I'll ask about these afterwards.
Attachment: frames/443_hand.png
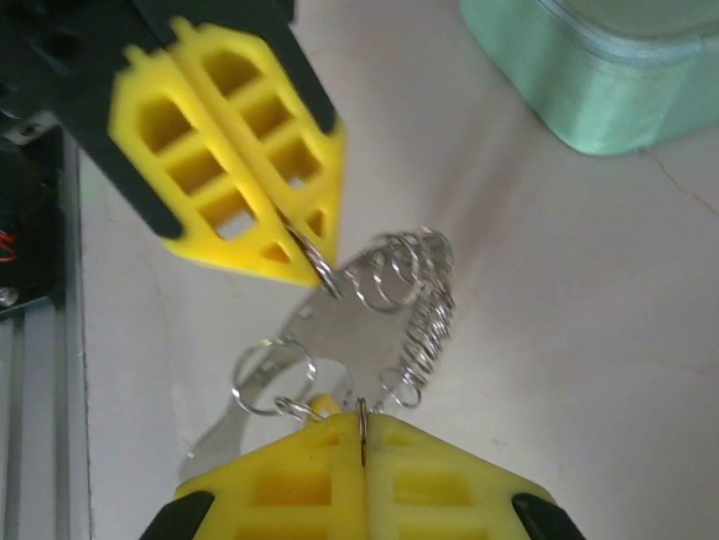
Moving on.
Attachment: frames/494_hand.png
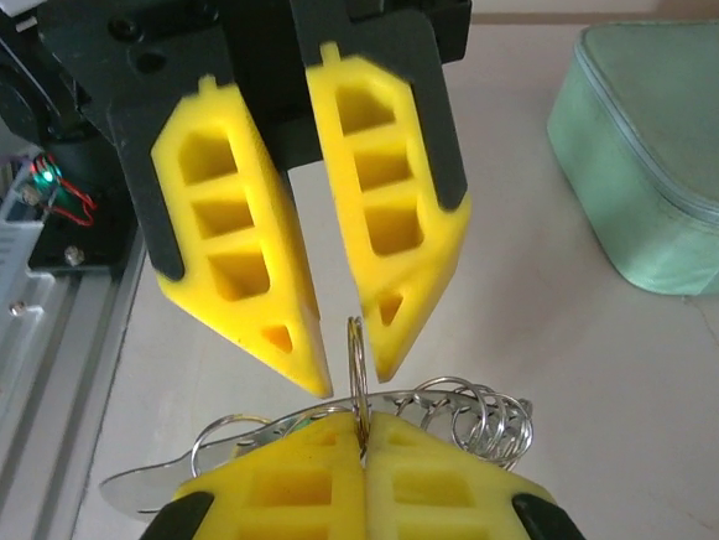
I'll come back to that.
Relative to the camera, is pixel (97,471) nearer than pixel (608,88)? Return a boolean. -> True
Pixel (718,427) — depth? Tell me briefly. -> 30.2cm from the camera.
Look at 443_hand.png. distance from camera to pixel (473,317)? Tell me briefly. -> Roughly 29.9cm.
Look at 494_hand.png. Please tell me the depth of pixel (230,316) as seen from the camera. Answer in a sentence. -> I'd say 9.4cm.
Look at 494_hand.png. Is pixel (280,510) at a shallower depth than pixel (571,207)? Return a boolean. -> True
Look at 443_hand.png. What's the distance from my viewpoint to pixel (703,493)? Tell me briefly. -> Close to 24.2cm.
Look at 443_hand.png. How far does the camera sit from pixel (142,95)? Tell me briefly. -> 9.9cm from the camera.
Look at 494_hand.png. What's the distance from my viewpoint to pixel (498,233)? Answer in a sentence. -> The depth is 39.2cm.
